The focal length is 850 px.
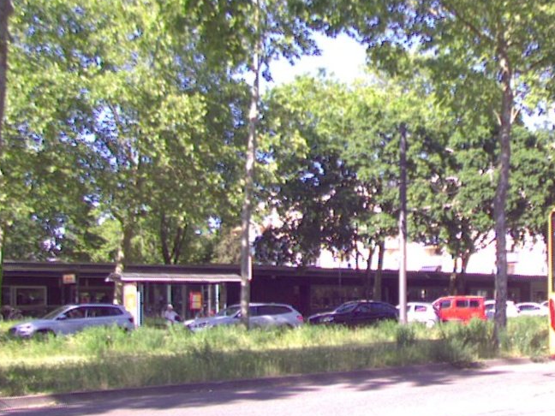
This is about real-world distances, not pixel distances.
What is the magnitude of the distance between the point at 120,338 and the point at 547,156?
4517cm

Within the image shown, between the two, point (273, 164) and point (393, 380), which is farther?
point (273, 164)

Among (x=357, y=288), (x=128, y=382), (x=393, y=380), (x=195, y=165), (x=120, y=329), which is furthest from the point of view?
(x=357, y=288)

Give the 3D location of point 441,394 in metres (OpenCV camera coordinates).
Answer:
(2.73, 3.00, 13.82)

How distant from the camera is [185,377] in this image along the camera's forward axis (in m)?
15.6

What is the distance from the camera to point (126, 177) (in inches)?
1719

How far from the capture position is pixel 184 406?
42.1 feet

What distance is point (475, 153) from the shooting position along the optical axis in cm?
5561

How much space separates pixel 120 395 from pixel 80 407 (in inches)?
27.7

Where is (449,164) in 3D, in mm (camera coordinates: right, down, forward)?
(11298, -2788, 55731)

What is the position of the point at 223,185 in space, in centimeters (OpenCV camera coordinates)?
(-252, -105, 4214)

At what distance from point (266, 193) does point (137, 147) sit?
720cm

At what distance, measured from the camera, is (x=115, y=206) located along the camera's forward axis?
43808 mm

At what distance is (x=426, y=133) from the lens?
52.7 metres

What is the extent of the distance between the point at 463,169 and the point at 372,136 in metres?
6.55

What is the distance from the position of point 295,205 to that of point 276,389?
121ft

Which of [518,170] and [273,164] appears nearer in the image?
[273,164]

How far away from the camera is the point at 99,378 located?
15.2 m

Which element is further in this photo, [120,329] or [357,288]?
[357,288]

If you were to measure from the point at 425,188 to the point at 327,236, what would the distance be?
665 centimetres

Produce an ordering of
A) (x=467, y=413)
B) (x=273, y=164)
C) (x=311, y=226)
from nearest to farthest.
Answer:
(x=467, y=413)
(x=273, y=164)
(x=311, y=226)

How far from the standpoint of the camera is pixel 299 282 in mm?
65057

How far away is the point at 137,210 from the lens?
42849 millimetres
